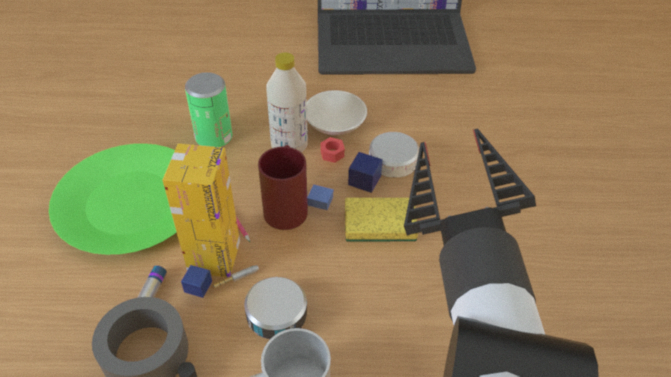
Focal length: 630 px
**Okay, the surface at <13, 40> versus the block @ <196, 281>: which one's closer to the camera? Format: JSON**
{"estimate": "block @ <196, 281>"}

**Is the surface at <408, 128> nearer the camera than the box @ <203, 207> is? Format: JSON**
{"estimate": false}

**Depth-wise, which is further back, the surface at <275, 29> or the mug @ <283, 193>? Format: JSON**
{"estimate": "surface at <275, 29>"}

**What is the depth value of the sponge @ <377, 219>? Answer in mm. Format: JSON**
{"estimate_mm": 974}

